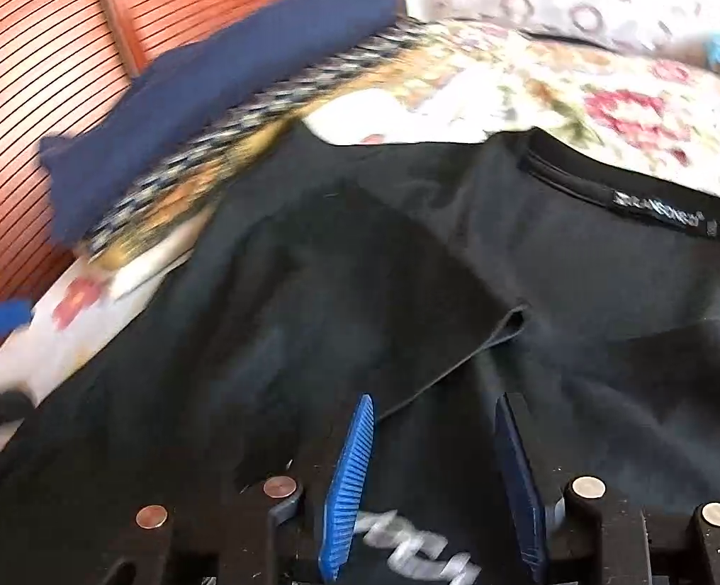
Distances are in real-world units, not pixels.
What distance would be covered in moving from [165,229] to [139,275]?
3.6 cm

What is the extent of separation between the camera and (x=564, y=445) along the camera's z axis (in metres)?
0.140

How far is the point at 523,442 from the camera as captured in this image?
82 mm

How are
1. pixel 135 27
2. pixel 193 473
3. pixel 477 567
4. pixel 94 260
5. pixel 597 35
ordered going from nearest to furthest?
pixel 477 567 < pixel 193 473 < pixel 94 260 < pixel 135 27 < pixel 597 35

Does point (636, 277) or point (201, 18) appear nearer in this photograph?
point (636, 277)

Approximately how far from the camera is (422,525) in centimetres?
13.8

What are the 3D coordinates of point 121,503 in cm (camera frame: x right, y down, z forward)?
(-11.9, 9.8, 17.0)

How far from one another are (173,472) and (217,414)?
3.5 cm

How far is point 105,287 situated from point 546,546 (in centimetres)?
30.5

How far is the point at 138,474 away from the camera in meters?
0.180

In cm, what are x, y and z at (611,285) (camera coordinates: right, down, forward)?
(12.2, -0.4, 19.0)

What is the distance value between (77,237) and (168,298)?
7.5 centimetres

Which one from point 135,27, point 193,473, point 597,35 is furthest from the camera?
point 597,35

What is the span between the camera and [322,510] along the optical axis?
7.0cm

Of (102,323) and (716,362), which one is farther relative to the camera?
(102,323)

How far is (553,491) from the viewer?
0.067m

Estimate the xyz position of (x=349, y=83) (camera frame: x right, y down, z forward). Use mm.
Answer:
(-13, -162, 315)

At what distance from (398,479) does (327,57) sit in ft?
0.935

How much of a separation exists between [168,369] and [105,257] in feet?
0.320

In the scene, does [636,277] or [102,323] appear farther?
[102,323]

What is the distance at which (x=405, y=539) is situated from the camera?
0.447ft

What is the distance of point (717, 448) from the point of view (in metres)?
0.116

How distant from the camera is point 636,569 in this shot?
0.044 metres
